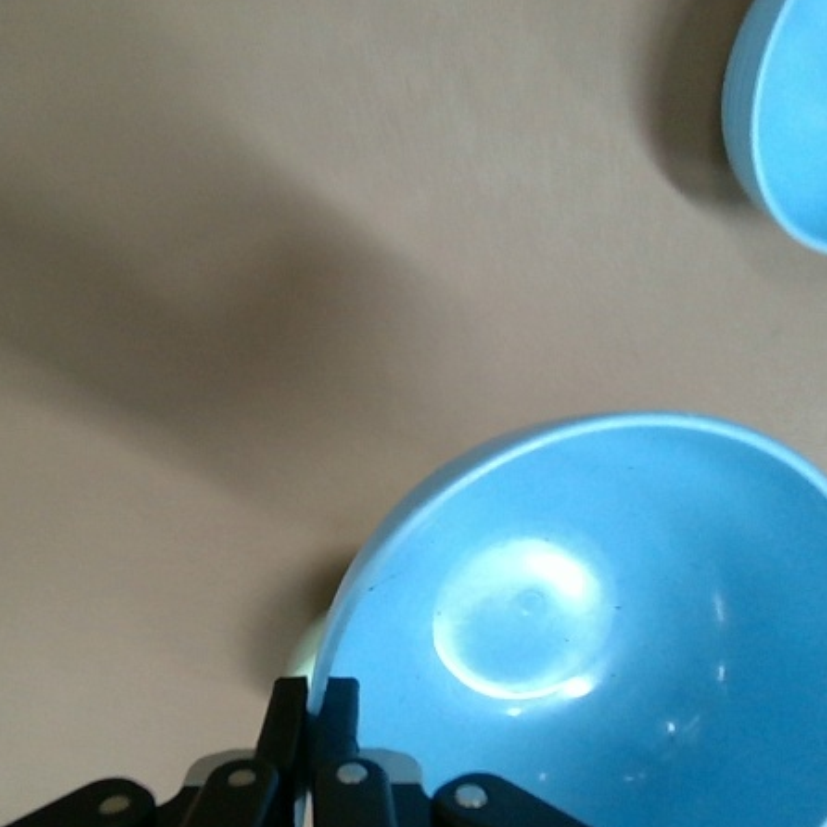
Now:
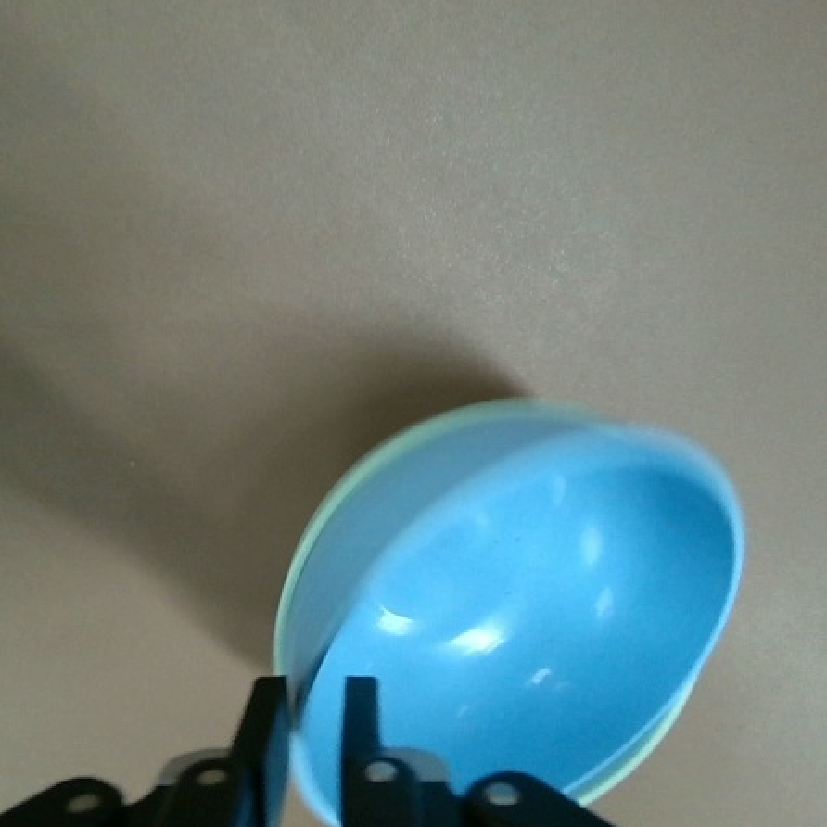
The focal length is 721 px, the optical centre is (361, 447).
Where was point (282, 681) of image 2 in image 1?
on the gripper
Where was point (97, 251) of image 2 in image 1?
[157, 540]
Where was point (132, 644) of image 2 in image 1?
[224, 706]
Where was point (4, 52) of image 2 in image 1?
[88, 470]
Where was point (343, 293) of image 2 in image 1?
[295, 525]
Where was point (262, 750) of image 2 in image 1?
on the gripper
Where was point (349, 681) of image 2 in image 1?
on the gripper
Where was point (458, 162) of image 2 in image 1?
[343, 449]
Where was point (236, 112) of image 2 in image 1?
[212, 461]
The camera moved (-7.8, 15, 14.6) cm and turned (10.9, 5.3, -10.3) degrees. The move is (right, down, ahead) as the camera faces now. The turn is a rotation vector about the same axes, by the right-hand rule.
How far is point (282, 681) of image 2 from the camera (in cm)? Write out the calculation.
Match in image 1: it moves with the camera, so can't triangulate
Depth by eye ≈ 15.9 cm
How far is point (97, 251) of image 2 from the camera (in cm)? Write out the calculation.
Match in image 1: (157, 540)
Lens distortion: small
With the camera's turn undone = (157, 540) rotated by (-10.9, -5.3, 10.3) degrees = (46, 642)
Disparity in y = 642 − 251 = 391 px
Pixels from centre = 642 − 447 = 195 px
Depth = (focal length × move down − pixels from centre × move ahead) ÷ disparity = (721 × 15 − 195 × 14.6) ÷ 391 = (10815 − 2847) ÷ 391 = 7968 ÷ 391 = 20.4 cm
